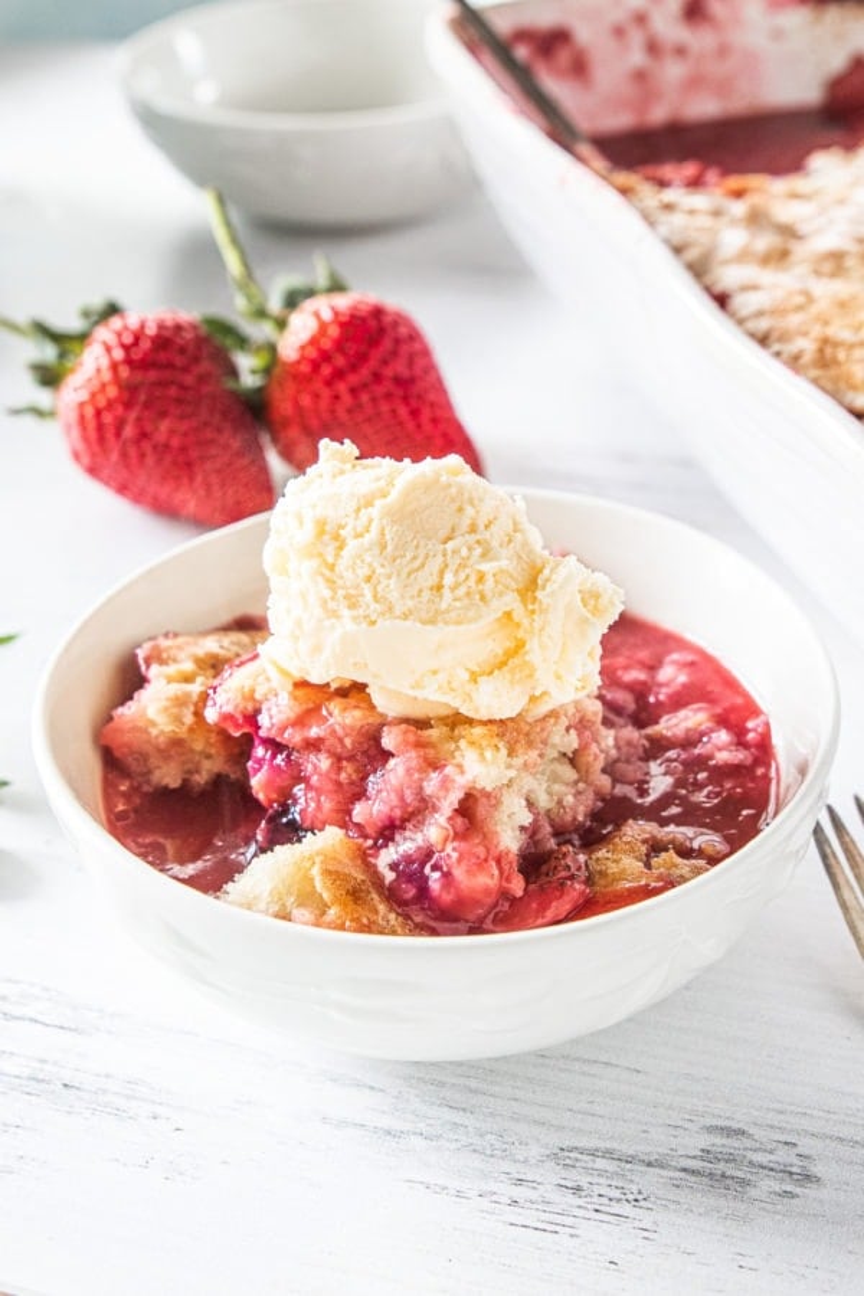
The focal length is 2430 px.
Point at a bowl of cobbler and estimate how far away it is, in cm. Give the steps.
Location: (438, 759)
Edges: (41, 765), (830, 753)
Apparent span = sqrt((830 - 41)^2 + (765 - 753)^2) = 789 px
True span: about 12.8 cm
Depth = focal length * true span / apparent span = 2430 * 12.8 / 789 = 39.4 cm
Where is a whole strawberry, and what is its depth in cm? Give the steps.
Location: (346, 370)
Edges: (210, 203), (478, 471)
Apparent span = sqrt((478 - 210)^2 + (471 - 203)^2) = 379 px
True span: about 8.4 cm
Depth = focal length * true span / apparent span = 2430 * 8.4 / 379 = 53.9 cm
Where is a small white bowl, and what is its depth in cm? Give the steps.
Location: (455, 969)
Edges: (87, 854), (824, 774)
Apparent span = sqrt((824 - 87)^2 + (854 - 774)^2) = 741 px
True span: about 11.3 cm
Depth = focal length * true span / apparent span = 2430 * 11.3 / 741 = 37.1 cm
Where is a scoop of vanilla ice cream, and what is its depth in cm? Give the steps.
Location: (428, 591)
Edges: (270, 533), (598, 654)
Apparent span = sqrt((598 - 270)^2 + (654 - 533)^2) = 350 px
True span: about 5.6 cm
Depth = focal length * true span / apparent span = 2430 * 5.6 / 350 = 38.9 cm
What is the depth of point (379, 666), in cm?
39.0
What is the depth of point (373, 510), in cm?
39.3
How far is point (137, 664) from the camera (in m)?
0.44
